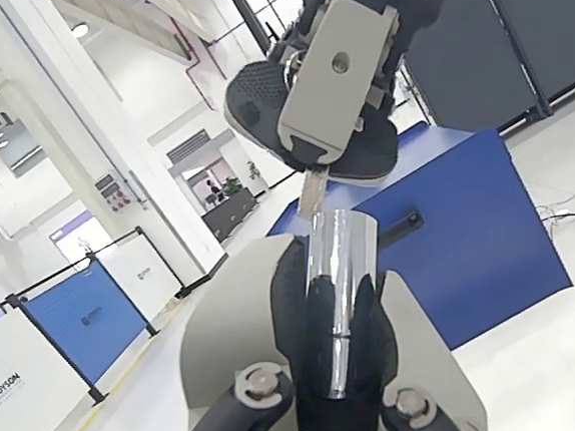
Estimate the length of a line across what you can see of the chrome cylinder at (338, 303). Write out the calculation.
Actual span ≈ 1.6 cm
Edge pixels: (308, 303), (371, 304)
Apparent span = √((371 - 308)² + (304 - 303)²) = 63 px
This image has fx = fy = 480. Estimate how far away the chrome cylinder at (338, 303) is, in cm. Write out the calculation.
Depth = focal length × actual span / apparent span = 480 × 1.6 / 63 = 12.2 cm
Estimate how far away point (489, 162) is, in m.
0.60
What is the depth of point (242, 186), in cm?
785.2
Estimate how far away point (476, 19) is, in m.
3.65
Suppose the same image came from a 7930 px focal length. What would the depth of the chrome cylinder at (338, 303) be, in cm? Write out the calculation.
Depth = focal length × actual span / apparent span = 7930 × 1.6 / 63 = 201.4 cm
